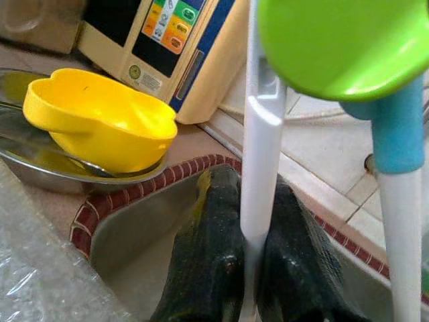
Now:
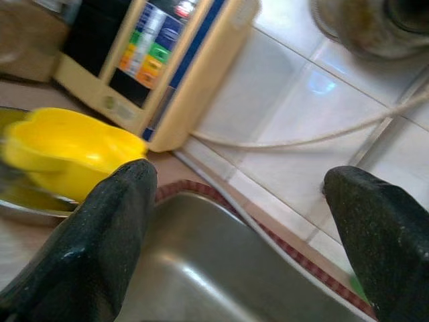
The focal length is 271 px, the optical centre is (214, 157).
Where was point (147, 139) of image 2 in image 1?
[175, 109]
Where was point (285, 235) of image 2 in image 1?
[323, 214]
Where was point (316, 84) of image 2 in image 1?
hidden
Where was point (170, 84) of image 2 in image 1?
[199, 48]
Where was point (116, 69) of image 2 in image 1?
[141, 34]
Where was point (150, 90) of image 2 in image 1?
[177, 55]
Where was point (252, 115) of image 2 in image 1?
hidden
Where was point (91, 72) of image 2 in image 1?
[114, 41]
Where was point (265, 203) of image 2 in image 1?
[299, 180]
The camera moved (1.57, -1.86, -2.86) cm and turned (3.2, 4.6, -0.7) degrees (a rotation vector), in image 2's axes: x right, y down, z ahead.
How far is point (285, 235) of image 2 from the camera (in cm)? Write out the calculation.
Match in image 1: (323, 214)
Lens distortion: small
With the camera's turn undone = (323, 214) rotated by (-3.2, -4.6, 0.7) degrees = (299, 229)
Parallax in x = 299 - 285 = 14 px
Pixels from centre = 299 - 214 = 85 px
Depth = (focal length * move right - pixels from centre * move ahead) / parallax = (271 * 1.57 - 85 * (-2.86)) / 14 = (425.47 - (-243.1)) / 14 = 668.57 / 14 = 47.8 cm
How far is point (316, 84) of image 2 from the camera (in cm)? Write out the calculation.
Match in image 1: hidden, so can't triangulate
Depth ~ 48.4 cm
